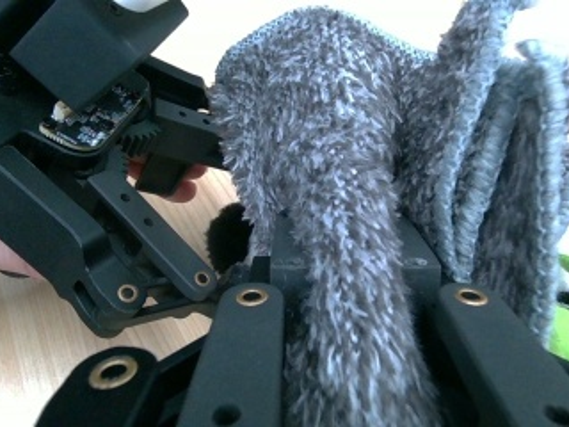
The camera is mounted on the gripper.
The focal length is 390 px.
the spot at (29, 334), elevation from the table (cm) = 0.0
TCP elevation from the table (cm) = 10.2
